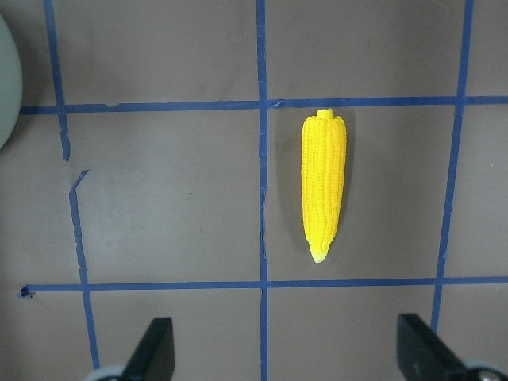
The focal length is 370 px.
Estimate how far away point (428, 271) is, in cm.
49.2
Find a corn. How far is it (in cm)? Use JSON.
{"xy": [323, 132], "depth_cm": 40.5}
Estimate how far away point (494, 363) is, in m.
0.53
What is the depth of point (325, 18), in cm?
41.7
